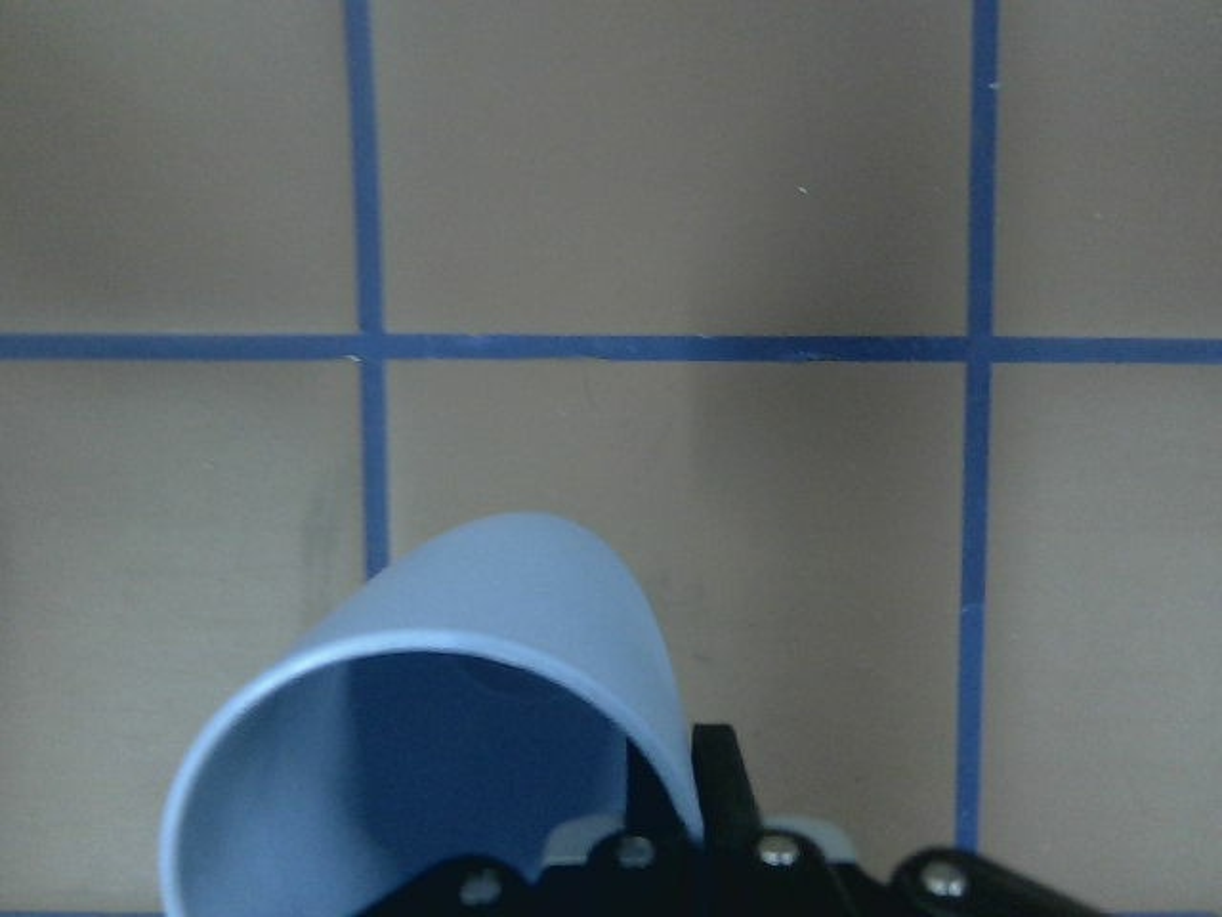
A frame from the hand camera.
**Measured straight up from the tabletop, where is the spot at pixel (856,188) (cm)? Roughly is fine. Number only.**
0

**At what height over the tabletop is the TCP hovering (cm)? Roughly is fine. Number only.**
19

